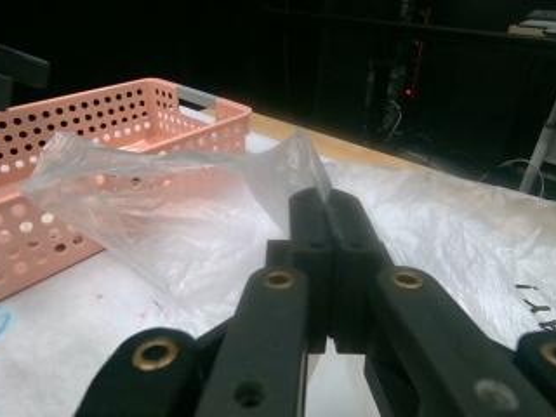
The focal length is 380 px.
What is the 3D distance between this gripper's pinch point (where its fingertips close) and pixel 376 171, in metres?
0.32

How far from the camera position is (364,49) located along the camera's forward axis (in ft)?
5.54

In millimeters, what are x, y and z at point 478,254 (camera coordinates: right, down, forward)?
(164, 38, 302)

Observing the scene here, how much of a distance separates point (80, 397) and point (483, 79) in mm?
1795

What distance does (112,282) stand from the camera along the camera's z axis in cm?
30.7

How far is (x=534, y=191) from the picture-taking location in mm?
1502

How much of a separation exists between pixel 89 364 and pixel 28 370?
1.45 inches

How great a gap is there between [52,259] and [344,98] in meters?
1.65

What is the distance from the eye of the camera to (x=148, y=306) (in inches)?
11.21

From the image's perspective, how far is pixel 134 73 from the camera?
4.054 ft

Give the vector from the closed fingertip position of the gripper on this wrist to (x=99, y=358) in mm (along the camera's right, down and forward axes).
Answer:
(-128, 91, 136)

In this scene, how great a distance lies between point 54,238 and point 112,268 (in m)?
0.05

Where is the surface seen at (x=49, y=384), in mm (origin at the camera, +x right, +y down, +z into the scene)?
(-140, 108, 234)

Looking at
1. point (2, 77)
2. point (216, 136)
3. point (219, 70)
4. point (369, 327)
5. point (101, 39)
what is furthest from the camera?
point (219, 70)

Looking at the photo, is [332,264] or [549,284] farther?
[549,284]

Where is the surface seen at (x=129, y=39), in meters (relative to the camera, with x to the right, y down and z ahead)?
(-0.462, -0.529, 1.187)

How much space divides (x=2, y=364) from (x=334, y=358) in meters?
0.21

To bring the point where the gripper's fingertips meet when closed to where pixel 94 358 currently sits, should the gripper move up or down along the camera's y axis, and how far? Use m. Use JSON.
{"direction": "down", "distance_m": 0.092}

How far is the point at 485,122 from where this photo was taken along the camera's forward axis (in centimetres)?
160.6

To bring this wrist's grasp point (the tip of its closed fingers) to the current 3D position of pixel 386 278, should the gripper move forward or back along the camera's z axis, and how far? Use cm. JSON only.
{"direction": "back", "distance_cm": 4.1}

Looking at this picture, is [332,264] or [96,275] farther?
[96,275]

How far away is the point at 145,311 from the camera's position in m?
0.28

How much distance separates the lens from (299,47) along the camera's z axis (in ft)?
5.14

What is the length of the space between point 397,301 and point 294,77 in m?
1.66

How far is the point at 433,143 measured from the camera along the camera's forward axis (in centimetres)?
186.8

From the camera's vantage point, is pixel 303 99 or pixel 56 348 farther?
pixel 303 99

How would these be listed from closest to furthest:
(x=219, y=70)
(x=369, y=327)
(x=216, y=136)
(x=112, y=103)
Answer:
(x=369, y=327) → (x=216, y=136) → (x=112, y=103) → (x=219, y=70)
